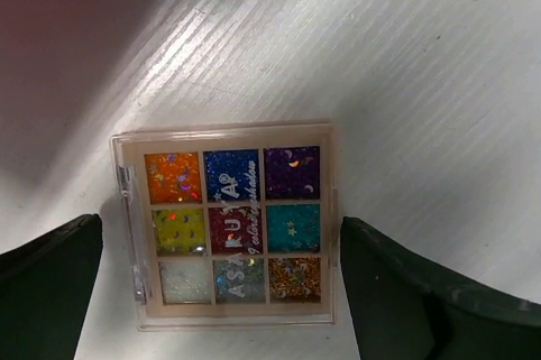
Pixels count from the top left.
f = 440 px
The long brown eyeshadow palette is approximately 7 centimetres in width.
The photo places the long brown eyeshadow palette at a depth of 15 centimetres.
